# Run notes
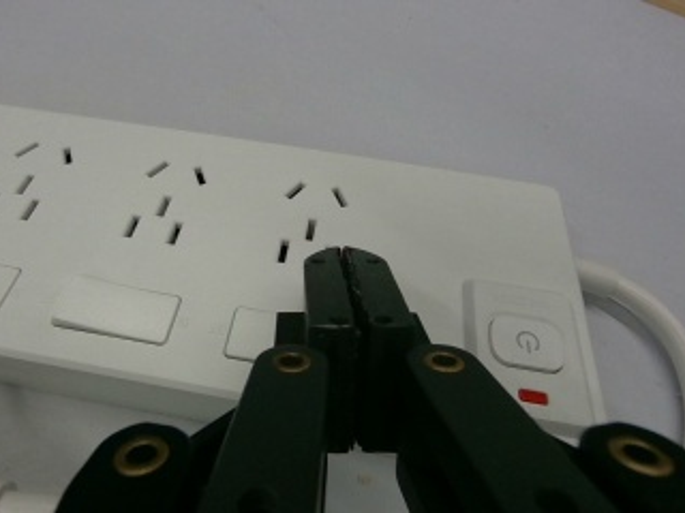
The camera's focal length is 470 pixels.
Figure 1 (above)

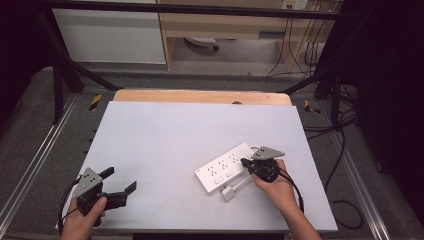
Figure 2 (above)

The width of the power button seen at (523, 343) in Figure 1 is 1.8 centimetres.
